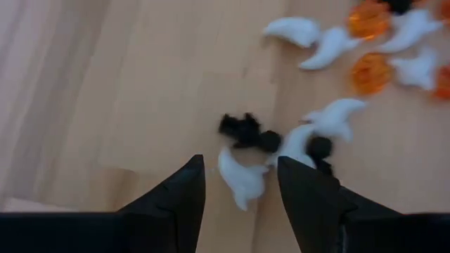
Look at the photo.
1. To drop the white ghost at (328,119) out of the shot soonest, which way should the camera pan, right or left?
Left.
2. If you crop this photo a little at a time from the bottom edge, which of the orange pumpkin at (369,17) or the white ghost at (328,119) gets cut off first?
The white ghost.
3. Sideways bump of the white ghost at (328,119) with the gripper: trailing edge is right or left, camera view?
Left.
